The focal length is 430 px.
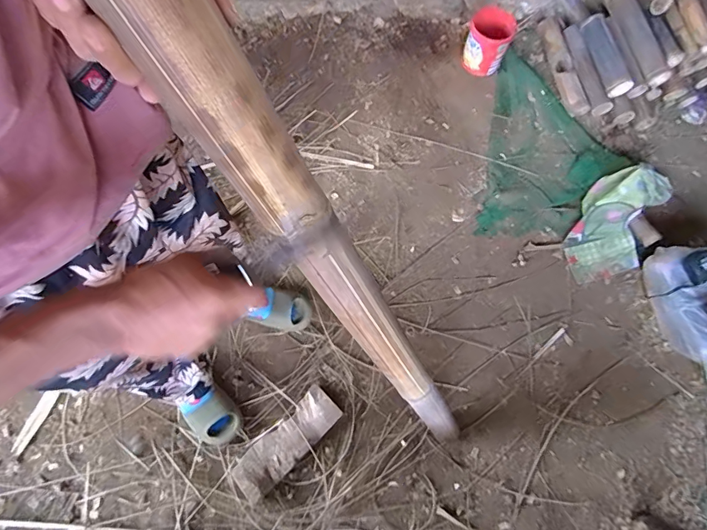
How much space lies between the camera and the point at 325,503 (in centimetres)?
104.4

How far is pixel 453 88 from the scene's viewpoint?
1.45m

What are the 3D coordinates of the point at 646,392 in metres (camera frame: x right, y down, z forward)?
(0.785, 0.342, 1.137)

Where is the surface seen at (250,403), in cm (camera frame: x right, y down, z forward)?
(-26.6, 35.9, 112.6)

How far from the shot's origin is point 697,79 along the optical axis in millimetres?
1433

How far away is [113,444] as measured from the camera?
1.09 m

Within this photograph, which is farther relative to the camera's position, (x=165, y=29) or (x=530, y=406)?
(x=530, y=406)

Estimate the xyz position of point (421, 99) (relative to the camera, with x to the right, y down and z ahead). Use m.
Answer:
(0.233, -0.561, 1.447)

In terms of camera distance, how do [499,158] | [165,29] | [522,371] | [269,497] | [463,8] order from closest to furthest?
[165,29] → [269,497] → [522,371] → [499,158] → [463,8]

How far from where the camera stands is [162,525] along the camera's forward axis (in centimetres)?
101.7

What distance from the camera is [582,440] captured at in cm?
109.5

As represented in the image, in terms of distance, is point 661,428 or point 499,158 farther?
point 499,158

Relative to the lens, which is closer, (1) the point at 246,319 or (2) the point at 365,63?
(1) the point at 246,319

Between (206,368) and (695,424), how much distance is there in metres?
1.28

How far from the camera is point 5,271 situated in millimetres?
434

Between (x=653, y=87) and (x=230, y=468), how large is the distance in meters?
1.70

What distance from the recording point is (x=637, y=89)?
4.409ft

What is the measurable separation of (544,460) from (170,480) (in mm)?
925

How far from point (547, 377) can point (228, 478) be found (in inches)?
33.53

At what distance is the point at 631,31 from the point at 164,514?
6.361 ft

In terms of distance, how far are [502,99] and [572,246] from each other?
0.55m

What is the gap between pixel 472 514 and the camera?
1044 mm

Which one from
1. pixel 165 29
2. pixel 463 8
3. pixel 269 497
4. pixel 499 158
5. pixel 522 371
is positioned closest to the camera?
pixel 165 29
